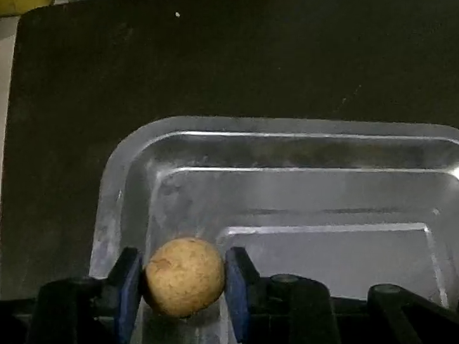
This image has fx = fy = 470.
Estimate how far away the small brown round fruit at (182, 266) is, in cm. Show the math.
Actual span: about 2.5 cm
Endpoints: (181, 237), (186, 318)
Span in pixels = sqrt((186 - 181)^2 + (318 - 237)^2) = 81 px
Distance from the camera = focal length * actual span / span in pixels = 470 * 2.5 / 81 = 14.5 cm
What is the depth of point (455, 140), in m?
0.218
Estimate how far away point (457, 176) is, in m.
0.217
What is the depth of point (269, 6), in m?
0.309
